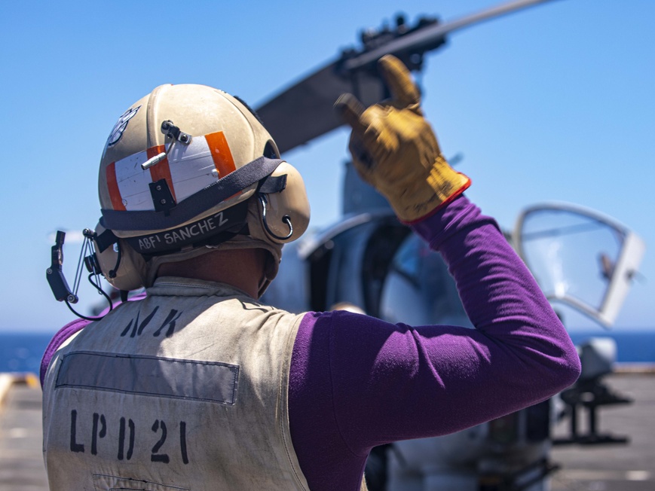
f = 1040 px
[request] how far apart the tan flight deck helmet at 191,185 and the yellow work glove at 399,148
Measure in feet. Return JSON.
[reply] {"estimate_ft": 0.9}
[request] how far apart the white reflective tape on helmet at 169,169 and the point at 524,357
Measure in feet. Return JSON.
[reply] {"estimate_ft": 1.6}
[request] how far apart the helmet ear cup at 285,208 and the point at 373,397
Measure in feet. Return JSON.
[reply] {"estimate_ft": 0.9}
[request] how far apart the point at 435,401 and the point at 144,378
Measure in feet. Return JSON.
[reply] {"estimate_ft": 1.2}
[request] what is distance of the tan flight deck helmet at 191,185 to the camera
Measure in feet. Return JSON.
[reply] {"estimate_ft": 4.3}
